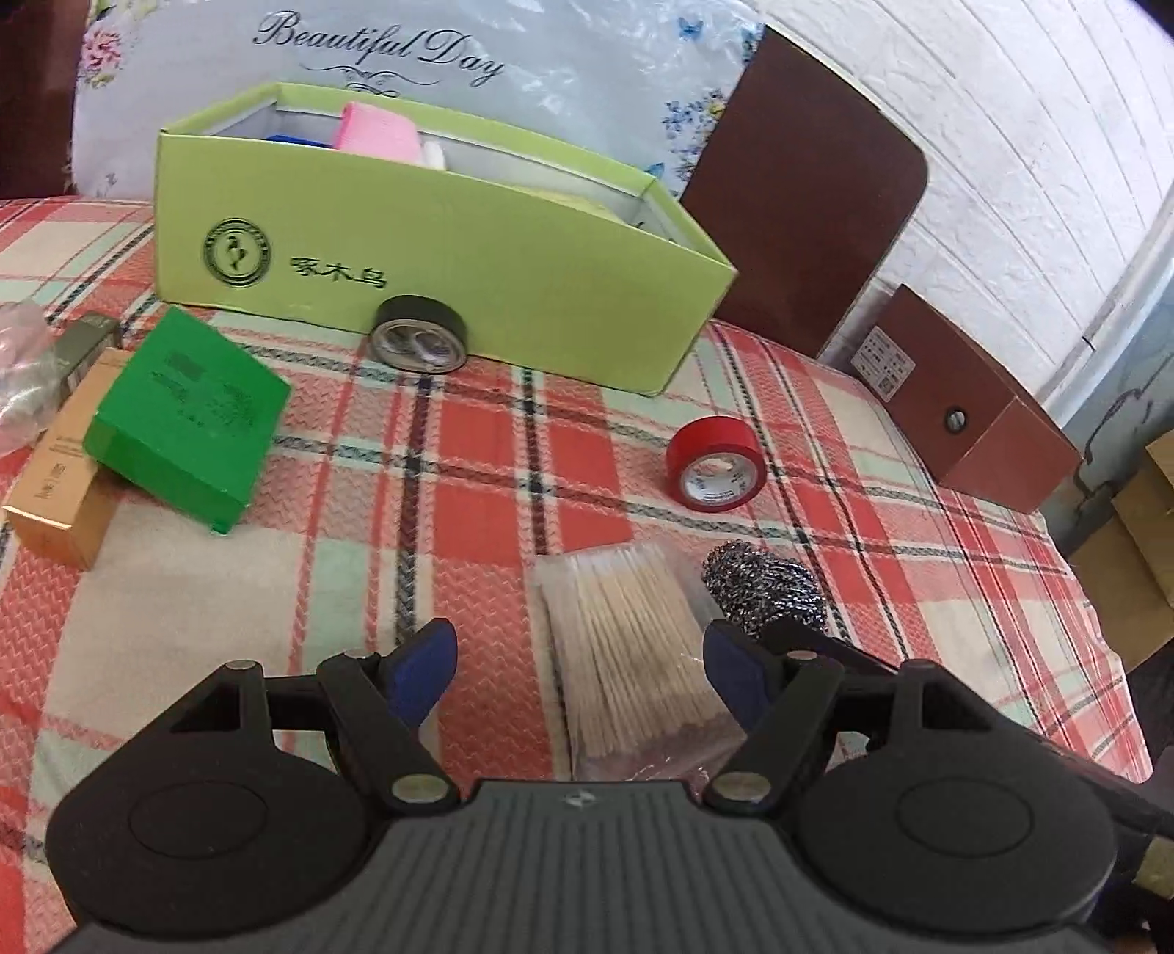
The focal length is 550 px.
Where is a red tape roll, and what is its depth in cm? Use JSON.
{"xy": [706, 485], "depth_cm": 25.0}
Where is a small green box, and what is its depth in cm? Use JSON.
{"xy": [185, 422], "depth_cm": 13.4}
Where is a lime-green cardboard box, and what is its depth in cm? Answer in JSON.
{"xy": [279, 230], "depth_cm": 18.8}
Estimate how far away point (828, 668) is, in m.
0.091
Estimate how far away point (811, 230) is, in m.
0.389
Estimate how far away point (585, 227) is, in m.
0.214
